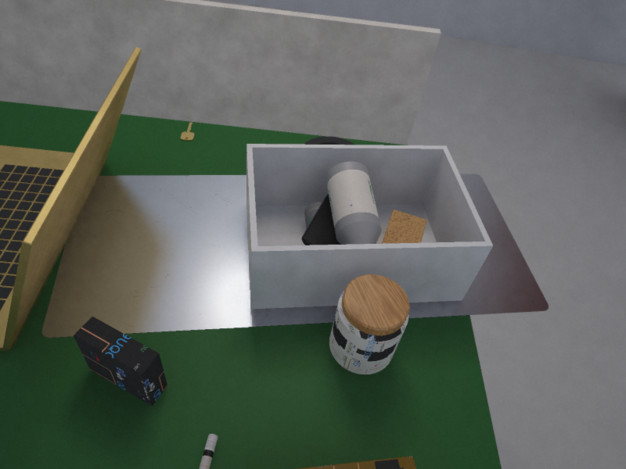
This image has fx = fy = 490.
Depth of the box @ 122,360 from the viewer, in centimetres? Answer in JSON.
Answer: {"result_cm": 51.1}
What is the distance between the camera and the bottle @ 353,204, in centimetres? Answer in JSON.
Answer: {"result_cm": 66.4}
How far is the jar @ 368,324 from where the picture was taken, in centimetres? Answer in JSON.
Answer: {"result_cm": 54.0}
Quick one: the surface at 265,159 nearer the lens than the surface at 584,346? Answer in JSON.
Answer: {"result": true}
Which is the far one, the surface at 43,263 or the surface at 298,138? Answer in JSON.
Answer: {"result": "surface at 298,138"}
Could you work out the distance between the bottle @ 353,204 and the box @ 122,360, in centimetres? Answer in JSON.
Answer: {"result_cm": 34.0}
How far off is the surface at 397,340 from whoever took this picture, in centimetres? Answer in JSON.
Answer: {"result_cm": 56.7}
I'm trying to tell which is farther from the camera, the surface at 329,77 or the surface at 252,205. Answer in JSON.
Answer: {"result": "surface at 329,77"}
